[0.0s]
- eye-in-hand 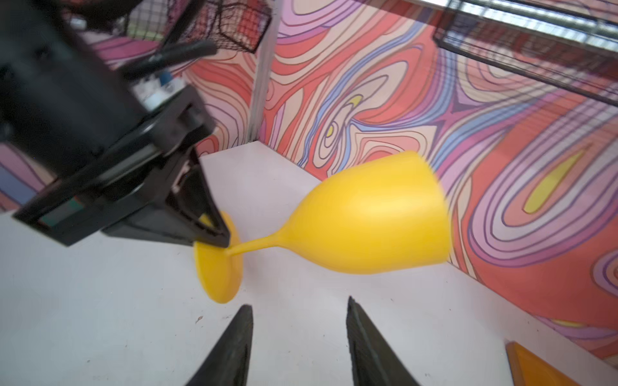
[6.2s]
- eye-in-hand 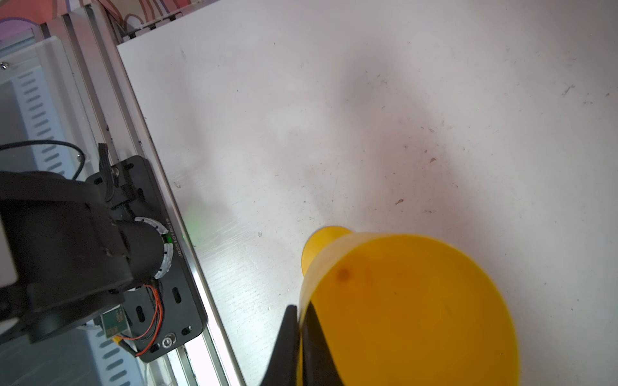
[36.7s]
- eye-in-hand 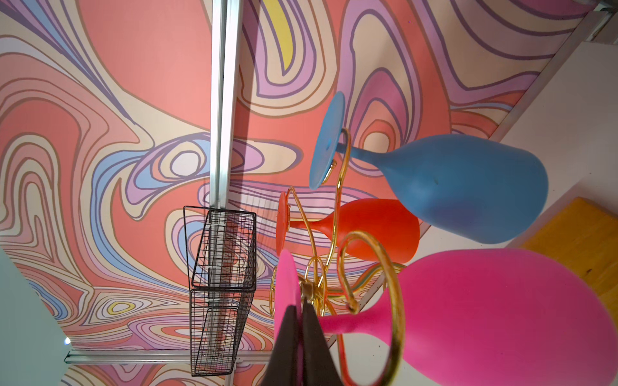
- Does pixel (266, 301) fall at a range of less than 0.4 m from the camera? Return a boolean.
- False
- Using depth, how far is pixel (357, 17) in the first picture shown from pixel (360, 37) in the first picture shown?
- 0.041 m.
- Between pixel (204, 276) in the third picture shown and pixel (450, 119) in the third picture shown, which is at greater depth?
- Pixel (204, 276) in the third picture shown.
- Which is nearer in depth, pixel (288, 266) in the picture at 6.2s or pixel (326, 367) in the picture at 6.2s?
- Pixel (326, 367) in the picture at 6.2s.
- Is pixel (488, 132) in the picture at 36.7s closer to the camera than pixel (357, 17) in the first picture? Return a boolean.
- True
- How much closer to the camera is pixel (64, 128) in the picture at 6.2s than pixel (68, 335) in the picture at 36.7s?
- 0.501 m.
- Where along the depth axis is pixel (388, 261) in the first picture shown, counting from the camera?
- 0.137 m.
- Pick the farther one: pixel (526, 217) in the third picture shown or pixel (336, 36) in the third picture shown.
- Pixel (336, 36) in the third picture shown.
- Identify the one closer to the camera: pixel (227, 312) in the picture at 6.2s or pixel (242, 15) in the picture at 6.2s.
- Pixel (227, 312) in the picture at 6.2s.
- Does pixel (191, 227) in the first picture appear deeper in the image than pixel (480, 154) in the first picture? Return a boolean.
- False
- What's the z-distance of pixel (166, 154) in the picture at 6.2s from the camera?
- 0.259 m.
